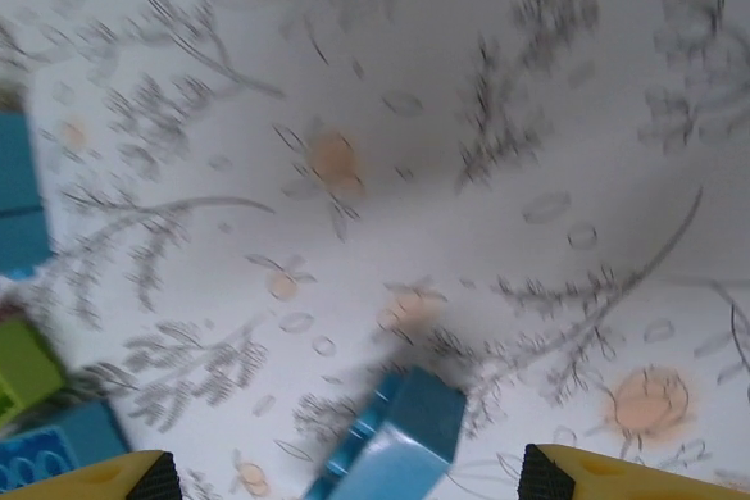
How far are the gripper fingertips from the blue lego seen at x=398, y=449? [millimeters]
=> 31 millimeters
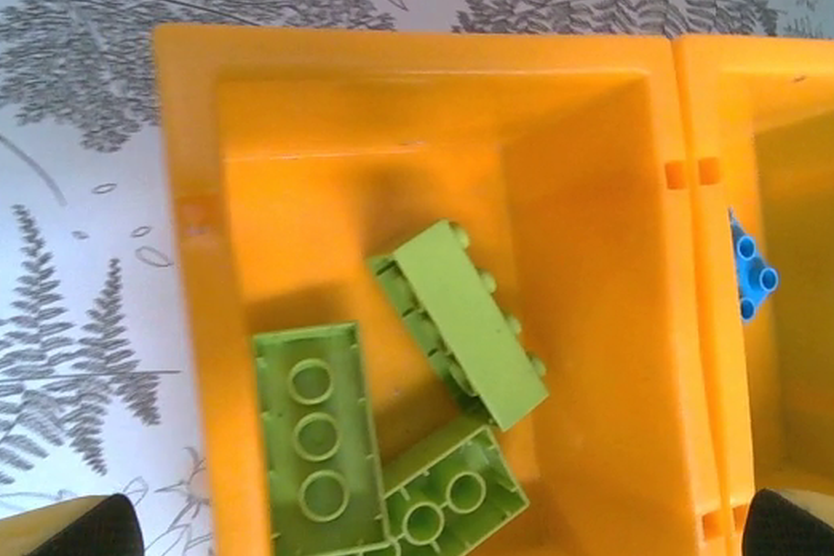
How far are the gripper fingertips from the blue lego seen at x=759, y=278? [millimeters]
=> 189 millimeters
